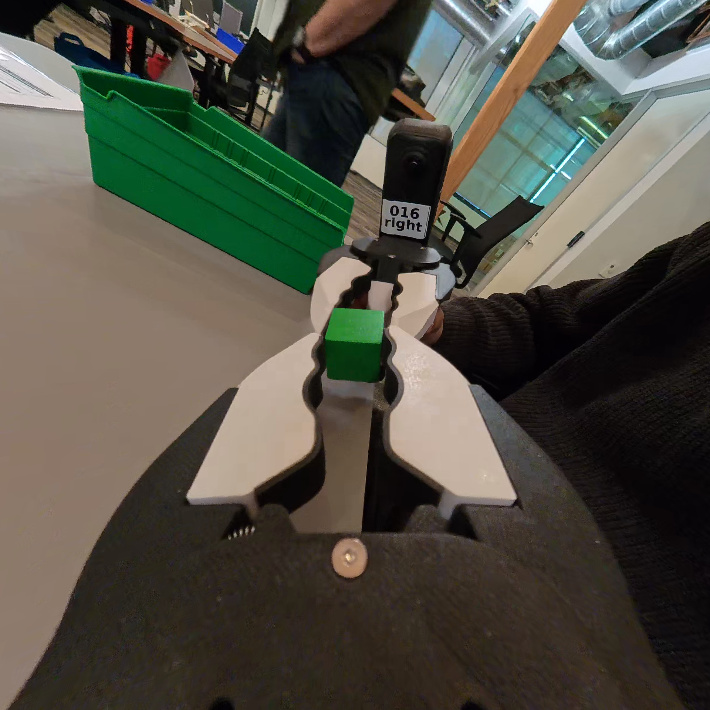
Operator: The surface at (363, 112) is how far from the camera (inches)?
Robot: 40.8 inches.
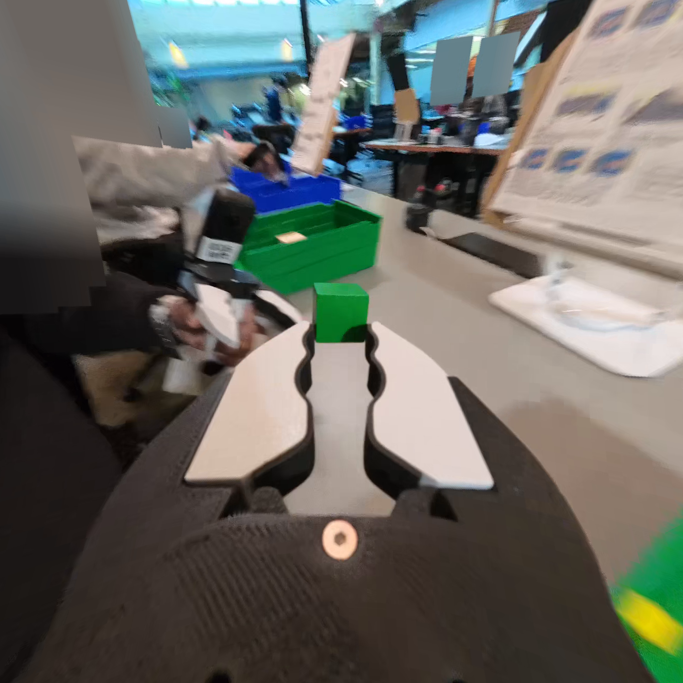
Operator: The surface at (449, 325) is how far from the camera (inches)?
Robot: 17.7 inches.
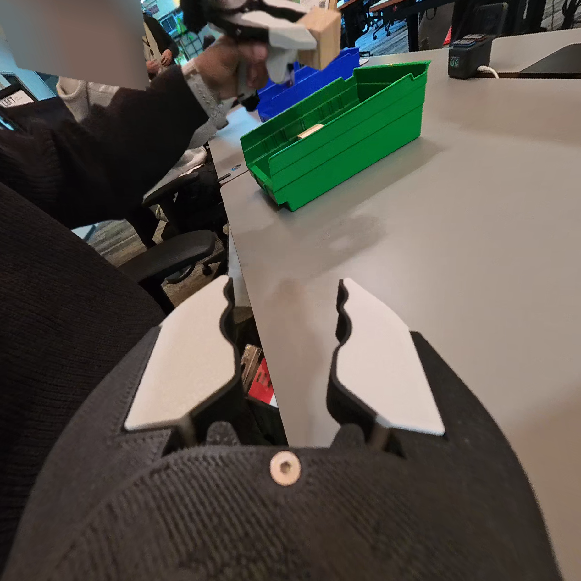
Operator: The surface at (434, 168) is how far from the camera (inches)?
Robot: 15.1 inches.
